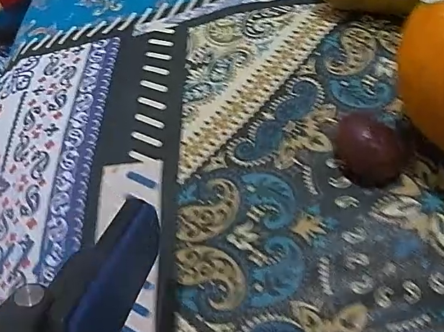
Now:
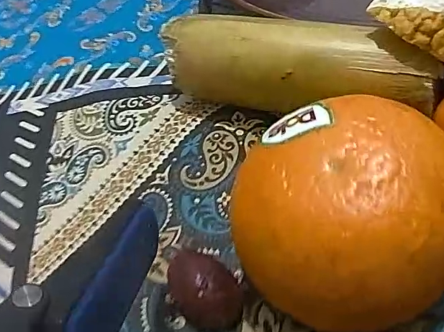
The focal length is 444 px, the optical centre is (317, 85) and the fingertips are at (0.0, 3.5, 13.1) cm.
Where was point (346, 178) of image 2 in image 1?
out of view
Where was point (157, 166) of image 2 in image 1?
[302, 60]
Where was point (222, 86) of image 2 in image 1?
out of view
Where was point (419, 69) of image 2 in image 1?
out of view
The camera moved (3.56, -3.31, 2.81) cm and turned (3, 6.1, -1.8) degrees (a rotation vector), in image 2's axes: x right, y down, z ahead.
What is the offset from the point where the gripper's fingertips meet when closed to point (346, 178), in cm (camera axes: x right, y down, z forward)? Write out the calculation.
In image 1: out of view, so can't triangulate
Depth by eye ≈ 9.8 cm
Right of the camera = (x - centre x) × depth / focal length = (346 - 317) × 9.8 / 444 = 0.6 cm
Down from the camera = (y - centre y) × depth / focal length = (178 - 85) × 9.8 / 444 = 2.1 cm
From the fingertips = (right, down, depth) - fingertips = (0.6, 2.1, 9.8) - (0.0, 3.5, 13.1) = (0.6, -1.4, -3.3) cm
Between the fingers? no
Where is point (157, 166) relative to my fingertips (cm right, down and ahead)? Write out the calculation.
In image 1: (302, 60)
Lens distortion: too large to triangulate
Depth by eye ≈ 16.3 cm
Right of the camera ≈ -6.2 cm
Down from the camera ≈ 3.2 cm
From the fingertips = (right, down, depth) - fingertips = (-6.2, 3.2, 16.3) - (0.0, 3.5, 13.1) = (-6.2, -0.3, 3.2) cm
Between the fingers? no
